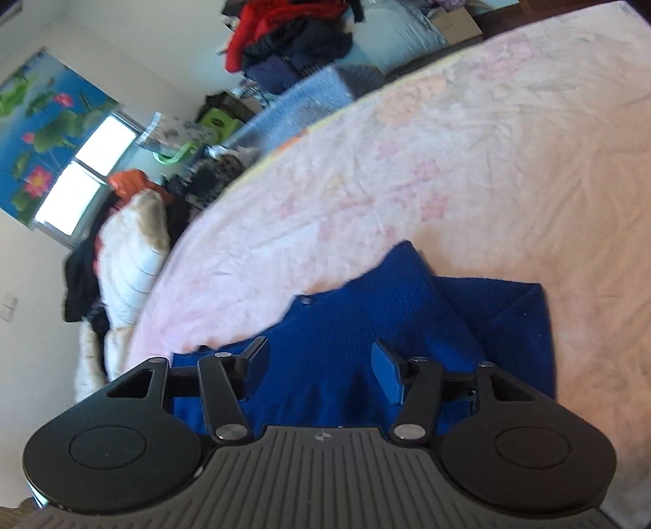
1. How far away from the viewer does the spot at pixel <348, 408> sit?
Estimated at 166 millimetres.
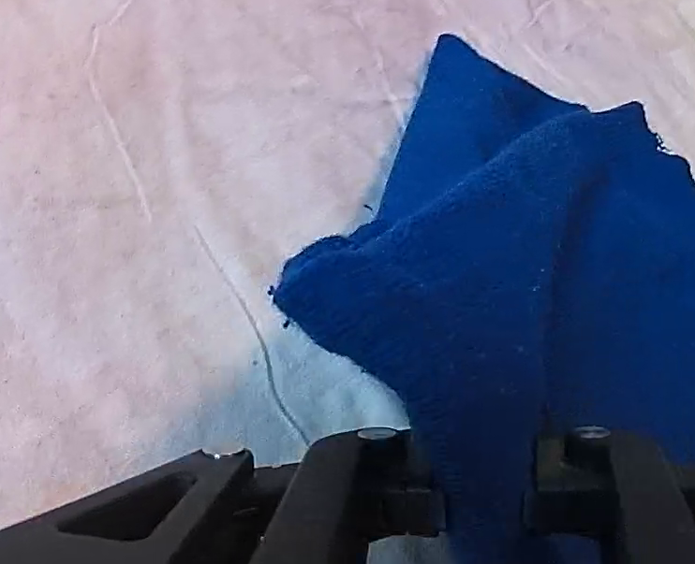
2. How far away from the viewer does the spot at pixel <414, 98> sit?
Estimated at 265 millimetres.
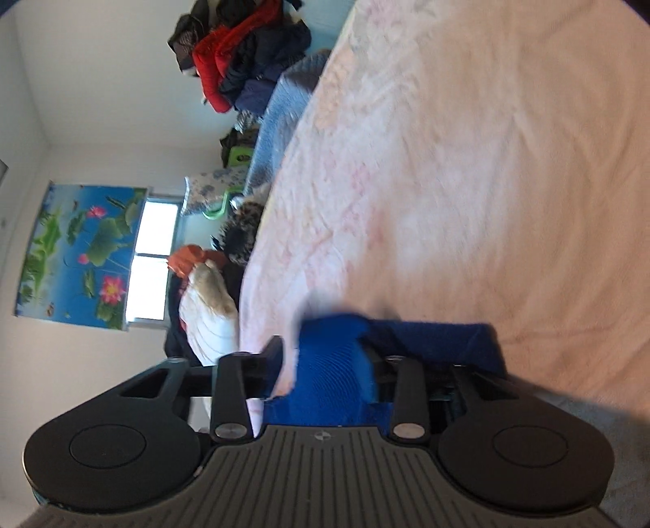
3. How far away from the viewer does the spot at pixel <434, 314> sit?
Estimated at 125 millimetres.
